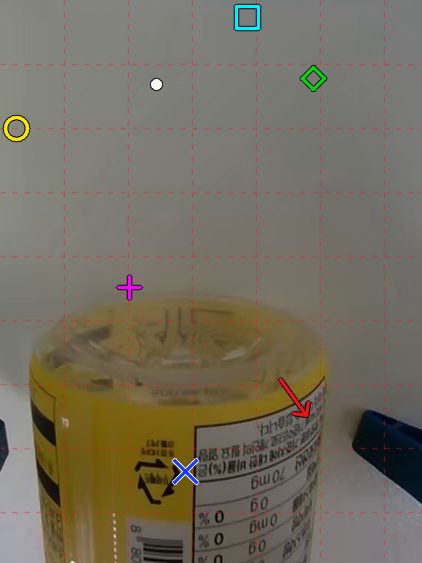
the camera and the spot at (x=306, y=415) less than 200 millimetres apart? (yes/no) Yes.
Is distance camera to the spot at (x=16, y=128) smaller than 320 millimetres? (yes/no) Yes.
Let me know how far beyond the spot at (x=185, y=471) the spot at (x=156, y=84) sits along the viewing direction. 50 millimetres.
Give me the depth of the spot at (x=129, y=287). 140 millimetres.
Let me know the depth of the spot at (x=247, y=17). 118 millimetres.
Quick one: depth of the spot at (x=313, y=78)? 118 millimetres.
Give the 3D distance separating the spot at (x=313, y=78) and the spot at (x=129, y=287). 74 millimetres.
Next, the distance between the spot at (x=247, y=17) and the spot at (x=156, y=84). 27 millimetres.
